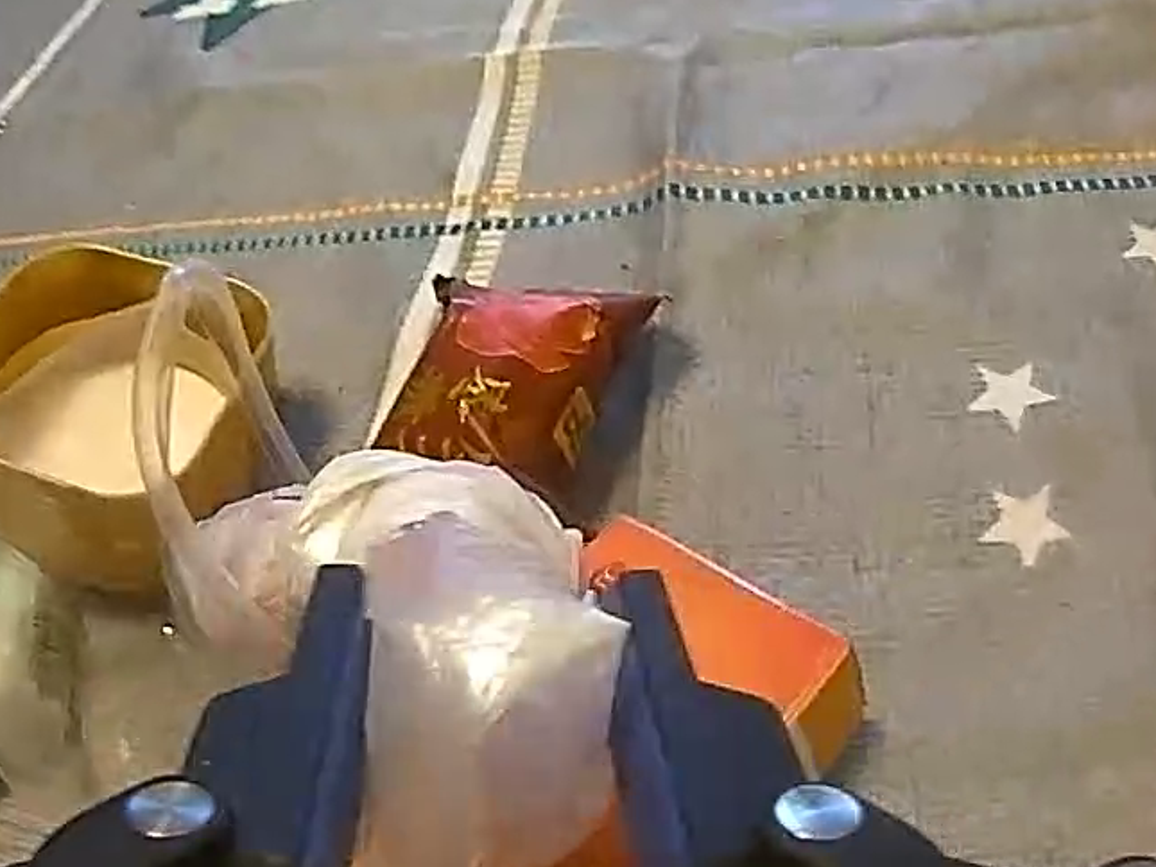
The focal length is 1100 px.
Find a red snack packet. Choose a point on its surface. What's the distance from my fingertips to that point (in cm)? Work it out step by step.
Where the fingertips would meet: pixel (484, 615), depth ≈ 12.9 cm
Red snack packet: pixel (517, 394), depth ≈ 19.0 cm
Forward = object depth − fingertip depth = 19.0 − 12.9 = 6.1 cm
Right of the fingertips ≈ 0.6 cm
Down from the fingertips ≈ -2.2 cm
Distance = √(forward² + right² + down²) = √(6.1² + 0.6² + (-2.2)²) = 6.5 cm
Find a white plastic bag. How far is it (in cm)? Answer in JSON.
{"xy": [490, 690], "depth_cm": 10.3}
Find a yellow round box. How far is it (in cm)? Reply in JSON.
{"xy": [95, 403], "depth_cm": 20.5}
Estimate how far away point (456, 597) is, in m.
0.113
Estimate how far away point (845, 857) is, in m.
0.070
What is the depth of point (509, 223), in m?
0.268
